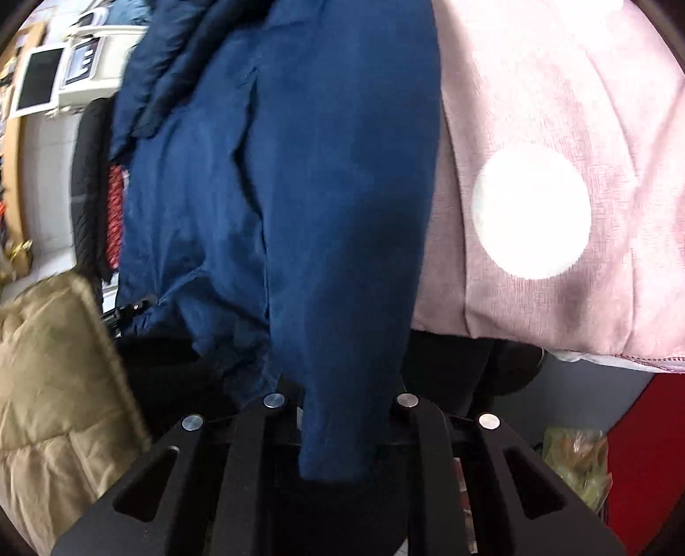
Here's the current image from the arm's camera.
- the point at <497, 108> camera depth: 10.0 cm
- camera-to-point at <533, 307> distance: 11.7 cm
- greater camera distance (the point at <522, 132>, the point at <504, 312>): the point at <504, 312>
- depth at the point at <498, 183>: 11.3 cm
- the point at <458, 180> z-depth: 12.8 cm
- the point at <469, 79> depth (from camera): 10.4 cm
